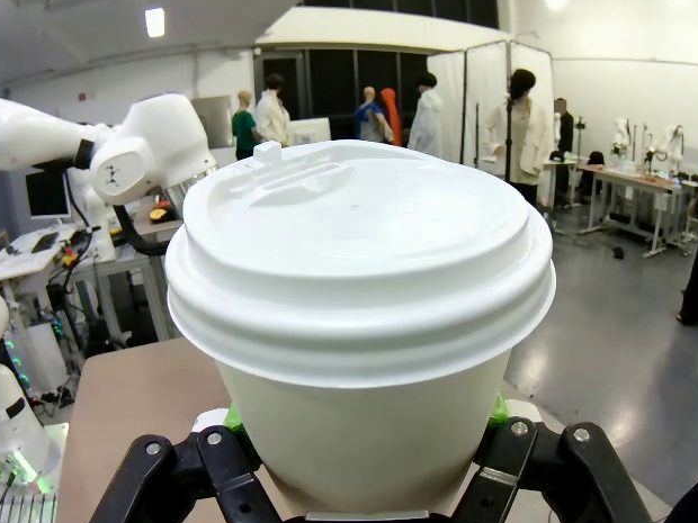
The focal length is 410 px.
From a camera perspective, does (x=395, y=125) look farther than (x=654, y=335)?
Yes

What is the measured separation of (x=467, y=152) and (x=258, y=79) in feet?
11.517

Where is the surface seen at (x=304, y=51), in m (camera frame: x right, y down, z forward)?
(-0.710, -3.361, 5.950)

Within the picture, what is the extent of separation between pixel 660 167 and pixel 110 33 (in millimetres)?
6665

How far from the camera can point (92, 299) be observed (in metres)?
2.374

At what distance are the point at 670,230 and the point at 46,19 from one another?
7.091 metres

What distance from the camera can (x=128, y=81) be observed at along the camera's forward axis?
512.3 centimetres

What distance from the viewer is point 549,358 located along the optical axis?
228.1 cm

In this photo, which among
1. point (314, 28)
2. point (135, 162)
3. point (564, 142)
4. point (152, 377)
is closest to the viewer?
point (135, 162)

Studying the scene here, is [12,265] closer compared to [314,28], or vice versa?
[12,265]

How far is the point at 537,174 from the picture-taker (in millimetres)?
3000

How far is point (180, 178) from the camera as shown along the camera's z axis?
528mm

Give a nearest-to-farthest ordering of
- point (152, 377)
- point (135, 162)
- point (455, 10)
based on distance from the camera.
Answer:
point (135, 162) → point (152, 377) → point (455, 10)

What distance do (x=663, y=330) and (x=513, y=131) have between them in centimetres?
191.3

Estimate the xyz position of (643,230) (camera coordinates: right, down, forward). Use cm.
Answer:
(362.0, -40.4, 413.5)

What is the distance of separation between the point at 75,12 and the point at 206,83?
3241 millimetres

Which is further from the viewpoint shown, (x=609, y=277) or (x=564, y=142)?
(x=564, y=142)

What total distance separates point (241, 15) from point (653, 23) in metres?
5.389

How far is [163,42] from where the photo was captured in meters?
4.767

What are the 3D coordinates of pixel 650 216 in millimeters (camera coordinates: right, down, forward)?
(3905, -602, 4301)

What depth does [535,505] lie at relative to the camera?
45.6 cm

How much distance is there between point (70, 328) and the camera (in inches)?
79.70

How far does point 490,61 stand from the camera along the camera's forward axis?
4.266 m
